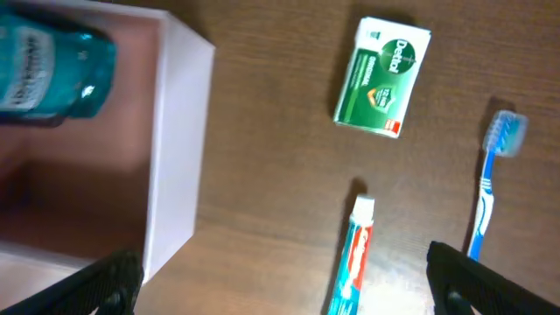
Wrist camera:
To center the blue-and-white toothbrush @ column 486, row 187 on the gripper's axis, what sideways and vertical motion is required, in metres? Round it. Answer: right by 0.19 / down by 0.06
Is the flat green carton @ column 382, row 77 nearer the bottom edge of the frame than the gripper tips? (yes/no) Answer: No
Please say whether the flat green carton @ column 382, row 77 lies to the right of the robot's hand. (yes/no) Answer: Yes
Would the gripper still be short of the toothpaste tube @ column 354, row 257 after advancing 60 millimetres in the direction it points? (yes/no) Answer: Yes
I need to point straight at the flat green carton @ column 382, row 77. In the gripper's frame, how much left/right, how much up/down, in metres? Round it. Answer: right by 0.08 / up by 0.03
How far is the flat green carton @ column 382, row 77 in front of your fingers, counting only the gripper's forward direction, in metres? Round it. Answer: 0.16
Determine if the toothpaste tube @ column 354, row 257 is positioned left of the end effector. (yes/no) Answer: No
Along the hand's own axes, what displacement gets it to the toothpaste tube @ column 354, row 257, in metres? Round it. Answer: right by 0.07 / down by 0.12 / forward by 0.13
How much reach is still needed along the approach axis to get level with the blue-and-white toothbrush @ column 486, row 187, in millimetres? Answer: 147
